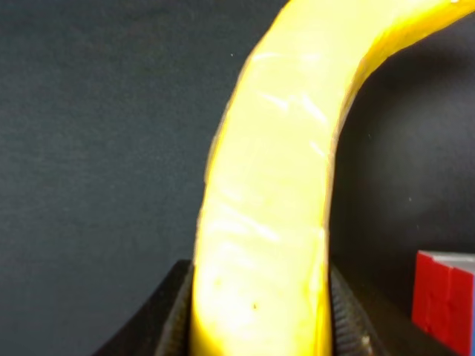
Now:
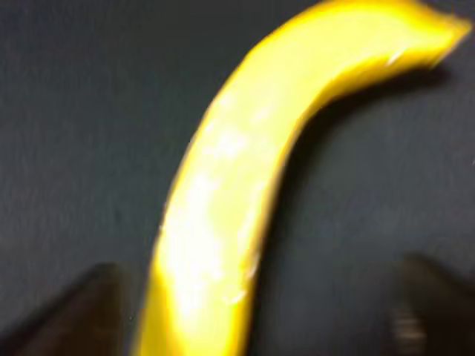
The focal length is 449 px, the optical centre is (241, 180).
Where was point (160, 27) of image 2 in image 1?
[163, 93]
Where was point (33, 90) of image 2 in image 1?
[66, 149]
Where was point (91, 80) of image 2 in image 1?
[110, 140]
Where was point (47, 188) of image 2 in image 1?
[82, 225]
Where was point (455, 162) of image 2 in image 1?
[398, 202]
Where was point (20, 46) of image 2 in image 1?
[54, 113]
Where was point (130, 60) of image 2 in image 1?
[140, 122]
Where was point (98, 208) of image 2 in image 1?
[119, 240]
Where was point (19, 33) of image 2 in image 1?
[52, 102]
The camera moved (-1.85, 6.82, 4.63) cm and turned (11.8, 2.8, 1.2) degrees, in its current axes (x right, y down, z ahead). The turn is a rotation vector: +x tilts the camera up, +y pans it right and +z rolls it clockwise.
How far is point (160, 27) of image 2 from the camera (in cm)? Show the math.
Same point in image 1: (163, 93)
Lens distortion: small
Corrected for the turn = (163, 93) rotated by (-11.8, -2.8, -1.2) degrees = (141, 188)
Shift in y = 188 - 27 = 161 px
Pixels from centre = 188 - 180 = 8 px
Depth = (focal length * move down - pixels from centre * move ahead) / shift = (449 * 6.82 - 8 * 4.63) / 161 = (3062.18 - 37.04) / 161 = 3025.14 / 161 = 18.8 cm
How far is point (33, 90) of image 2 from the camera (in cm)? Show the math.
Same point in image 1: (66, 149)
Lens distortion: small
Corrected for the turn = (66, 149) rotated by (-11.8, -2.8, -1.2) degrees = (39, 246)
Shift in y = 246 - 90 = 156 px
Pixels from centre = 246 - 180 = 66 px
Depth = (focal length * move down - pixels from centre * move ahead) / shift = (449 * 6.82 - 66 * 4.63) / 156 = (3062.18 - 305.58) / 156 = 2756.6 / 156 = 17.7 cm
